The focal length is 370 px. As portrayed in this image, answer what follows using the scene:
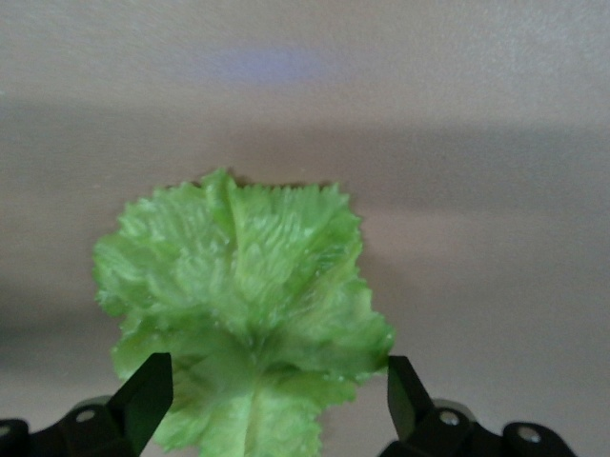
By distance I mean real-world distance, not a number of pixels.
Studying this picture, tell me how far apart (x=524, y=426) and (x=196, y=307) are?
112mm

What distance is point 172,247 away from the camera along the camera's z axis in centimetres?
13.7

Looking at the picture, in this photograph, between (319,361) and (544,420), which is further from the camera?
(544,420)

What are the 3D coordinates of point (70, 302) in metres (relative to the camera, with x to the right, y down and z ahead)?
(-0.104, 0.032, 0.161)

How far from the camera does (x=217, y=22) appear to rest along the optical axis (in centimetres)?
12.3

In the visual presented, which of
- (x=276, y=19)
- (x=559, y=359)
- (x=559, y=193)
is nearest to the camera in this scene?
(x=276, y=19)

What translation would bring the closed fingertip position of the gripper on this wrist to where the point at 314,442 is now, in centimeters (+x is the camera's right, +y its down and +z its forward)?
(1.4, 4.0, 0.8)

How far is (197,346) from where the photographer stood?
145 mm

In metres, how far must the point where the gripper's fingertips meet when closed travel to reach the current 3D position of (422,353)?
0.07

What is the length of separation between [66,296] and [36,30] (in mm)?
104

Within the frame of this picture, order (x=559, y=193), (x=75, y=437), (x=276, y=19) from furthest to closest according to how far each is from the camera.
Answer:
(x=559, y=193)
(x=276, y=19)
(x=75, y=437)

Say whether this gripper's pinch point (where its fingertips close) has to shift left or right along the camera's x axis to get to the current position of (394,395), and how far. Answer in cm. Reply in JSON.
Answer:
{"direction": "right", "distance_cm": 4.3}

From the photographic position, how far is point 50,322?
0.17 m

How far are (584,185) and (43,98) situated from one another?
0.21 metres

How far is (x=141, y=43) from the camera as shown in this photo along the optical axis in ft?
0.41

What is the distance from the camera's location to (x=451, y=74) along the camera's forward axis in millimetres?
129

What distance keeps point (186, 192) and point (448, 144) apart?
0.10 m

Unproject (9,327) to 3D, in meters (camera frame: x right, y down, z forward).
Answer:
(-0.135, 0.044, 0.165)

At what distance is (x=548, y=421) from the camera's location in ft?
0.62

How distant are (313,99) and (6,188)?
0.12 m

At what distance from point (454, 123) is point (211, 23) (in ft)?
0.30

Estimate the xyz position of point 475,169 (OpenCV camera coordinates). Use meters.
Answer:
(0.065, -0.023, 0.141)

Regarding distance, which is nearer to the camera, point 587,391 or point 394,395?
point 394,395

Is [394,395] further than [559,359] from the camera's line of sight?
No

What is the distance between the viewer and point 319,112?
133mm

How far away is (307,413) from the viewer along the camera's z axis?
15.8 cm

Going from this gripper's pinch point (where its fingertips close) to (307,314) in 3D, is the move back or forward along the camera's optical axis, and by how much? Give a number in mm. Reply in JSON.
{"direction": "back", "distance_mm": 19}
